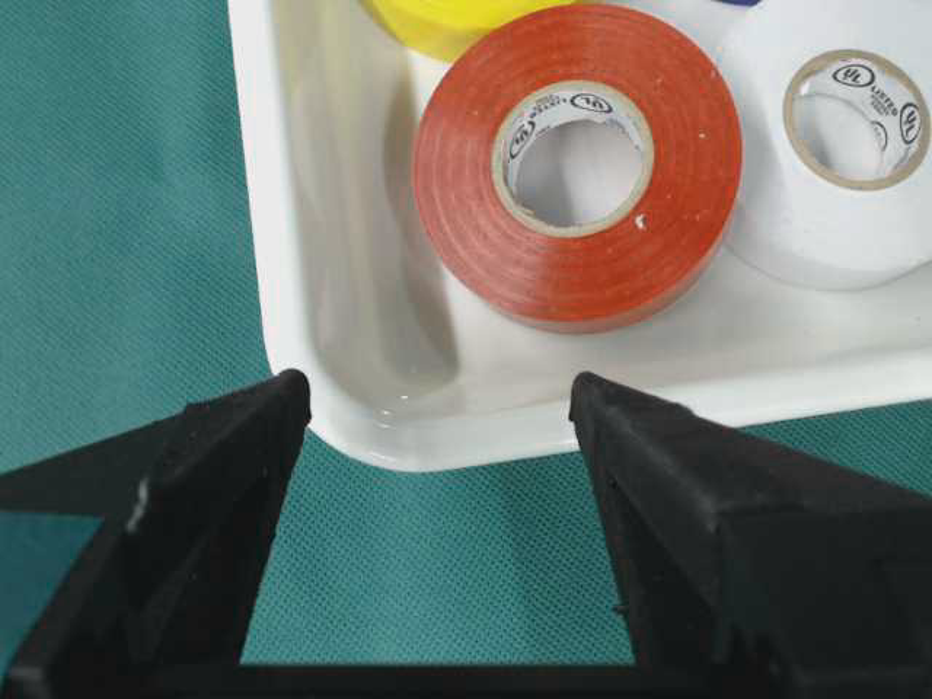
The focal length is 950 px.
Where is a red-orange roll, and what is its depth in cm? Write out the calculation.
Location: (606, 64)
Endpoints: (423, 114), (729, 216)
Apparent span = sqrt((729 - 423)^2 + (216 - 114)^2) = 323 px
Physical span: about 7.4 cm
Depth = focal length * physical span / apparent span = 950 * 7.4 / 323 = 21.8 cm
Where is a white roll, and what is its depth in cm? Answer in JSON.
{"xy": [833, 214], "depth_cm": 22.4}
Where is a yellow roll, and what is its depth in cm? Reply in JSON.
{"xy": [439, 28], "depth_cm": 23.2}
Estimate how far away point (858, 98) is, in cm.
24.7
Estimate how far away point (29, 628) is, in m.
0.077
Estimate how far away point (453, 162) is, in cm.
21.9
